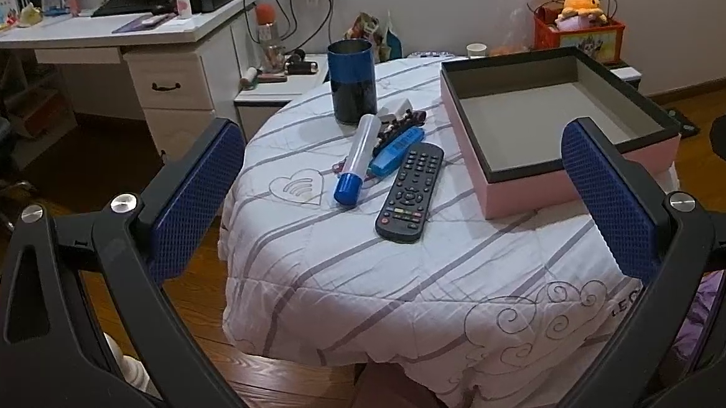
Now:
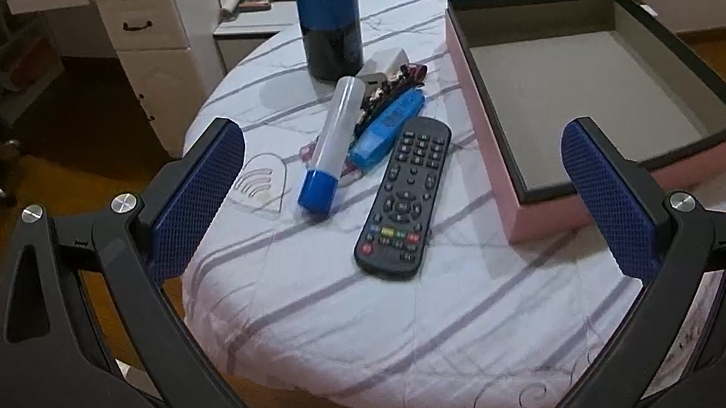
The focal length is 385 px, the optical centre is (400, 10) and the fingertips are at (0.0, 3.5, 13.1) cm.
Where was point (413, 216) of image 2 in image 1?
[416, 201]
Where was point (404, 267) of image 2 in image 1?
[410, 232]
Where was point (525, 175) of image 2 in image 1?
[492, 167]
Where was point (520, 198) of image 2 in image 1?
[489, 180]
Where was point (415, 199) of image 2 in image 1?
[418, 191]
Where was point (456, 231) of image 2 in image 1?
[447, 212]
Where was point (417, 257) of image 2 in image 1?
[419, 226]
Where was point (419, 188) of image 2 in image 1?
[421, 184]
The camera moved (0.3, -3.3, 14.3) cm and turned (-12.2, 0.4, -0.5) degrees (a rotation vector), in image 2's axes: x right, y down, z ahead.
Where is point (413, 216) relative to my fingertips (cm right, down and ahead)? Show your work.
Match in image 1: (416, 201)
Lens distortion: significant, but it mostly cancels in the depth
Corrected for the turn = (416, 201) rotated by (12.2, -0.4, 0.5) degrees = (411, 107)
Disparity in y = 107 - 216 = -109 px
Pixels from centre = 107 - 10 = 97 px
Depth = (focal length × move down - pixels from centre × move ahead) / disparity = (385 × (-3.3) - 97 × 14.3) / (-109) = (-1270.5 - 1387.1) / (-109) = -2657.6 / (-109) = 24.4 cm
Right of the camera ≈ 0.9 cm
Down from the camera ≈ 14.5 cm
From the fingertips = (right, down, depth) - fingertips = (0.9, 14.5, 24.4) - (0.0, 3.5, 13.1) = (0.9, 11.0, 11.3) cm
Between the fingers? no
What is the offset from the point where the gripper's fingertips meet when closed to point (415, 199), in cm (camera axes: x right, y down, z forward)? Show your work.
Match in image 1: (418, 191)
Lens distortion: significant, but it mostly cancels in the depth
Corrected for the turn = (418, 191) rotated by (12.2, -0.4, 0.5) degrees = (413, 99)
Disparity in y = 99 - 199 = -100 px
Pixels from centre = 99 - 10 = 89 px
Depth = (focal length × move down - pixels from centre × move ahead) / disparity = (385 × (-3.3) - 89 × 14.3) / (-100) = (-1270.5 - 1272.7) / (-100) = -2543.2 / (-100) = 25.4 cm
Right of the camera ≈ 1.1 cm
Down from the camera ≈ 13.7 cm
From the fingertips = (right, down, depth) - fingertips = (1.1, 13.7, 25.4) - (0.0, 3.5, 13.1) = (1.1, 10.2, 12.3) cm
Between the fingers? no
